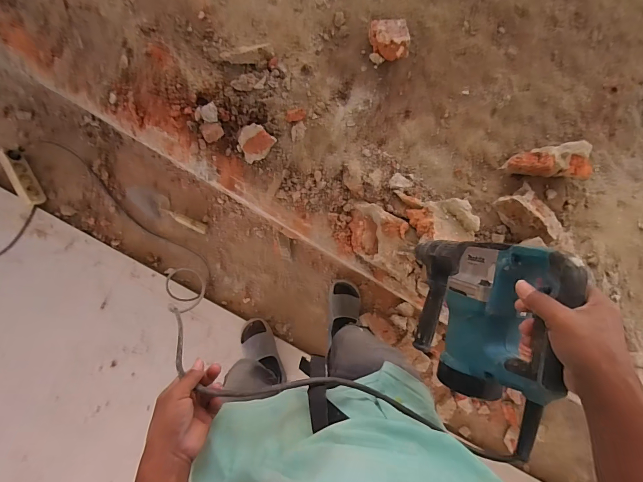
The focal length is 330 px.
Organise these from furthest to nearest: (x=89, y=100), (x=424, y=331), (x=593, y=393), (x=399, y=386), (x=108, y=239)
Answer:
(x=108, y=239)
(x=89, y=100)
(x=424, y=331)
(x=399, y=386)
(x=593, y=393)

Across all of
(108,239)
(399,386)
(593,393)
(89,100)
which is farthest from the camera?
(108,239)

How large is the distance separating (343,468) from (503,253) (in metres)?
0.327

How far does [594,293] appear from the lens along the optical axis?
35.0 cm

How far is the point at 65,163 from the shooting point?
1158 mm

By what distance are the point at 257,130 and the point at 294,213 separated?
24.5cm

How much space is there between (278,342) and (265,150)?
0.687m

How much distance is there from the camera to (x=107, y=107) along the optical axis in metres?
0.900

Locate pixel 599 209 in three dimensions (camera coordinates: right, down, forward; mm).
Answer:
(808, -93, 957)

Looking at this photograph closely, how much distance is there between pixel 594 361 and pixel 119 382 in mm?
1404

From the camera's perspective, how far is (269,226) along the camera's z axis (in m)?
1.206

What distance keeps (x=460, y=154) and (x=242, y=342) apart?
3.073 feet

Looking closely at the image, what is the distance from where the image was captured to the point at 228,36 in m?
0.921

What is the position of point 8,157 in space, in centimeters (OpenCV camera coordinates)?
(-101.9, -27.2, 107.1)

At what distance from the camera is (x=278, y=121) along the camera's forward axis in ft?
2.972

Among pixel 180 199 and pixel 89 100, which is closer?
pixel 89 100

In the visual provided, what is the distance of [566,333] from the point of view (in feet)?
1.058

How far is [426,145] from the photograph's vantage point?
964 mm

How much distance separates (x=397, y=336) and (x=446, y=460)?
0.956 m

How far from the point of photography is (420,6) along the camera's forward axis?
0.984 m

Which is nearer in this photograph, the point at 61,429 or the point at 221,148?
the point at 221,148

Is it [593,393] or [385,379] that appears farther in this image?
[385,379]

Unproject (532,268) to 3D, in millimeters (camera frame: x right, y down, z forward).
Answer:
(262, 35, 409)
